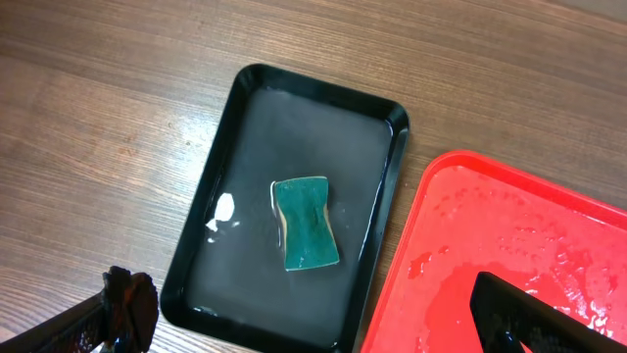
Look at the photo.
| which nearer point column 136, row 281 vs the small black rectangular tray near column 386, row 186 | point column 136, row 281 |
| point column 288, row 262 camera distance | 12.3 inches |
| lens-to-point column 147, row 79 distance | 14.7 inches |
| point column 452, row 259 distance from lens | 13.5 inches |
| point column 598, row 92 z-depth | 14.8 inches |
